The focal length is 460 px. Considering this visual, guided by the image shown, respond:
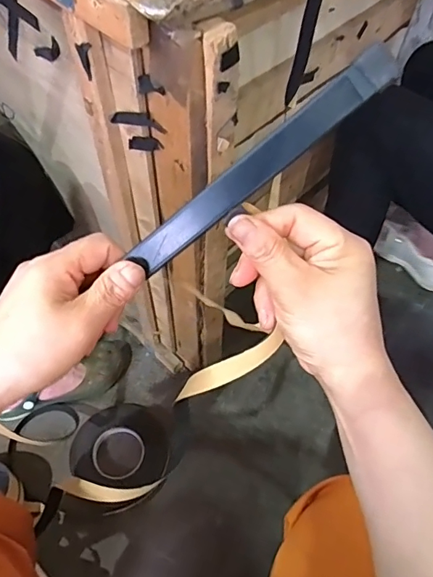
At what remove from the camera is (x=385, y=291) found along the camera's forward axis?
972mm

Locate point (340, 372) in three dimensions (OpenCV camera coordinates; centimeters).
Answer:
(6.7, 4.6, 25.2)

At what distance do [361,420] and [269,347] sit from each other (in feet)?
0.214

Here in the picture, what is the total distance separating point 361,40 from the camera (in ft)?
2.284

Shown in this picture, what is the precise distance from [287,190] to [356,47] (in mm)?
245

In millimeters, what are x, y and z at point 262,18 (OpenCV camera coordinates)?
(50, -297, 508)

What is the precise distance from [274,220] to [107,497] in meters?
0.311

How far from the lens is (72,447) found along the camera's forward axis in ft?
2.451

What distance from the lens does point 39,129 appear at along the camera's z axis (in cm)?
62.2

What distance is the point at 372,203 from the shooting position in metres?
0.704

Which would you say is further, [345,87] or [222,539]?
[222,539]

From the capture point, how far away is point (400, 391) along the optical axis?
0.258 meters

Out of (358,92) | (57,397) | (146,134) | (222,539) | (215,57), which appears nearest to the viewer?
(358,92)

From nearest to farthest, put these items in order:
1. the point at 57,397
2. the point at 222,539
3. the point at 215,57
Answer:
1. the point at 215,57
2. the point at 222,539
3. the point at 57,397

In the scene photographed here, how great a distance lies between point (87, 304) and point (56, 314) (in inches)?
0.71

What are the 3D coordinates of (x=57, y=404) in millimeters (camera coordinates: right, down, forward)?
(-265, 193, 772)

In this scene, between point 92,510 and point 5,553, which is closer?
point 5,553

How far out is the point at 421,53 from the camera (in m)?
0.756

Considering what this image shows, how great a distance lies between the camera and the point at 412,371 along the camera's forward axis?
0.890 meters

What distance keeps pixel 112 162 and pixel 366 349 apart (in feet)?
1.144

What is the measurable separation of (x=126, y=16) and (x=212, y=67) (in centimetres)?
7.0

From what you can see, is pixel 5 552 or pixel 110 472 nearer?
pixel 5 552

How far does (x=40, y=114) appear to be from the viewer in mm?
592
